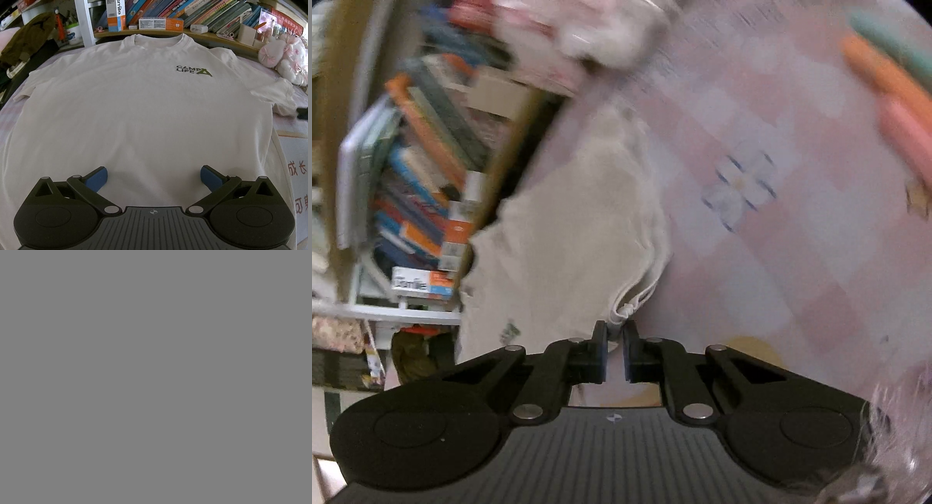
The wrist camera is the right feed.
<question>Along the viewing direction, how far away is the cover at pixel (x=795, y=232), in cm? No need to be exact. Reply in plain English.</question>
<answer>The camera sees the cover at pixel (x=795, y=232) at a depth of 11 centimetres.</answer>
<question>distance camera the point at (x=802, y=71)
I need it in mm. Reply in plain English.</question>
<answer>From the lens, the point at (x=802, y=71) is about 105 millimetres away.</answer>
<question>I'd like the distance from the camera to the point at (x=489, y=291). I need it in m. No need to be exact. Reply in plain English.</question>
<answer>The point at (x=489, y=291) sits 0.44 metres from the camera.</answer>
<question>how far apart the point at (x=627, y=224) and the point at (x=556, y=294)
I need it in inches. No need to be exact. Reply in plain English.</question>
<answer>The straight-line distance between the point at (x=627, y=224) and the point at (x=556, y=294) is 4 inches.</answer>
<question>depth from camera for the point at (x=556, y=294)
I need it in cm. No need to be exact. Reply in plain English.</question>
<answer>The range from the camera to the point at (x=556, y=294) is 26 centimetres.</answer>
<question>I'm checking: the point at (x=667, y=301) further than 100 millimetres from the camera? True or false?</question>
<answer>True</answer>
